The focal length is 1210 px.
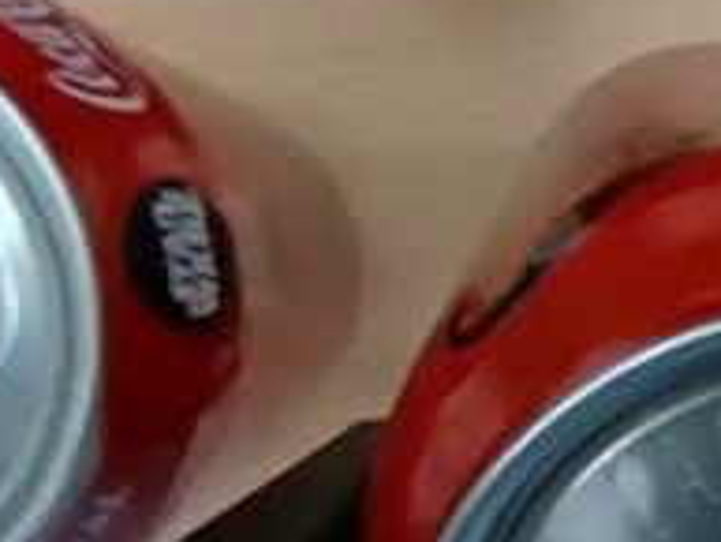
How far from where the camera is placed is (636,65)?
0.675 ft

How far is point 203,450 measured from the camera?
11.5 centimetres

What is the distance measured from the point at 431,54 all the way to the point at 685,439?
154 mm

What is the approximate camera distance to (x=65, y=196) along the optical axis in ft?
0.330

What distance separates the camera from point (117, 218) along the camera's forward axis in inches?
4.07

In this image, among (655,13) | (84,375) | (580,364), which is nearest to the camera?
(580,364)

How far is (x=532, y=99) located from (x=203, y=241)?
0.376 ft

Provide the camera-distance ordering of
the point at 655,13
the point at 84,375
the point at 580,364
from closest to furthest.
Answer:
the point at 580,364, the point at 84,375, the point at 655,13

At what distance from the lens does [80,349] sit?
0.327 feet

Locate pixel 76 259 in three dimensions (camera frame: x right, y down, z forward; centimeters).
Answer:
(-2.1, -0.1, 10.0)

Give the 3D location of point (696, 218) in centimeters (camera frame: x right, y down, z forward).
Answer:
(2.1, -0.3, 7.5)

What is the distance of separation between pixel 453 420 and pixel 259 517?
17 millimetres

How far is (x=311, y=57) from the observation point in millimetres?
217

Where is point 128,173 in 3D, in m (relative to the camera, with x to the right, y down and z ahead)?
(-0.018, -0.008, 0.107)

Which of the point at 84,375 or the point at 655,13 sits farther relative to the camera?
the point at 655,13

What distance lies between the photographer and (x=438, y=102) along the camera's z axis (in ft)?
0.710

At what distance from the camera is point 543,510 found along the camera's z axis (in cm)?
7.3

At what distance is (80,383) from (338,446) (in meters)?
0.020

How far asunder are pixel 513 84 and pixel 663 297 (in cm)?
14.7

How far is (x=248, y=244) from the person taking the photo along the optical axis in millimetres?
126

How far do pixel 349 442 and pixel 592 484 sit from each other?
3.4 centimetres
